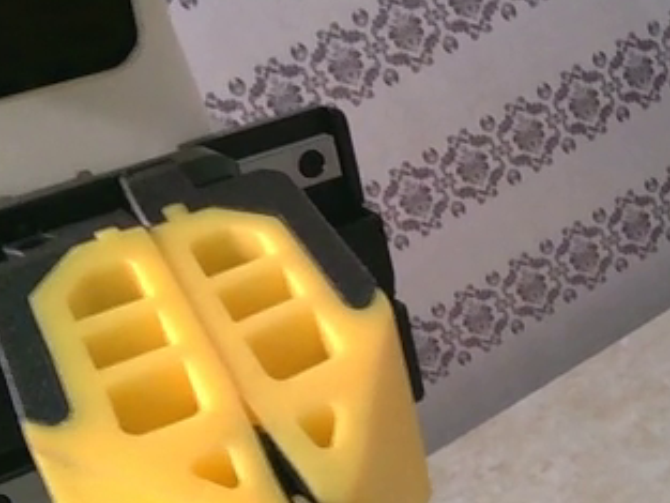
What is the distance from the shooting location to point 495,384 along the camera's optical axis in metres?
0.817

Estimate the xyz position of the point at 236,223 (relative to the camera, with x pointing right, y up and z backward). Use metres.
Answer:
(-0.015, 0.004, -0.134)

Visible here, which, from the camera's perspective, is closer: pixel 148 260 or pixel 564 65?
pixel 148 260

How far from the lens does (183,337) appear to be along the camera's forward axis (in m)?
0.115

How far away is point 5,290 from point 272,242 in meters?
0.040

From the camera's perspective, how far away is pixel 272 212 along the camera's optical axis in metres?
0.138

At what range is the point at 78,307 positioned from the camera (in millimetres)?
124

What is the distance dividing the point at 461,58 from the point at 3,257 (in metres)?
0.642

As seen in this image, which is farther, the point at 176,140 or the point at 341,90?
the point at 341,90

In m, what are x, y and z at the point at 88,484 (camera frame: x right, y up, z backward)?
(-0.029, -0.028, -0.100)

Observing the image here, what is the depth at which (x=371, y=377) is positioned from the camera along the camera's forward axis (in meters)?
0.108

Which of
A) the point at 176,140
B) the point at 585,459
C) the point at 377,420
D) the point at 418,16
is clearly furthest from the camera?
the point at 418,16

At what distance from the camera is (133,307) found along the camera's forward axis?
0.395 feet

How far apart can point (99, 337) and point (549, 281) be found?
2.390 ft

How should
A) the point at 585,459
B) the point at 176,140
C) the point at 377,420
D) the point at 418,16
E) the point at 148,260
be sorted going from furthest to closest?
the point at 418,16 > the point at 585,459 > the point at 176,140 > the point at 148,260 > the point at 377,420

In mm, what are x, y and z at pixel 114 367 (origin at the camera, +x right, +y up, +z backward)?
(-29, -15, -112)

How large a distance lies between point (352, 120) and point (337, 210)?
0.565 m

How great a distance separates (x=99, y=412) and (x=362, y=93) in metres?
0.652

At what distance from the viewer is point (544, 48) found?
2.470 ft

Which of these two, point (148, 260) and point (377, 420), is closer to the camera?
point (377, 420)

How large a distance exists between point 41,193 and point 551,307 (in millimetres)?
713

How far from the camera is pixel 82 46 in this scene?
0.485ft

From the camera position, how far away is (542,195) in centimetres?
78.4
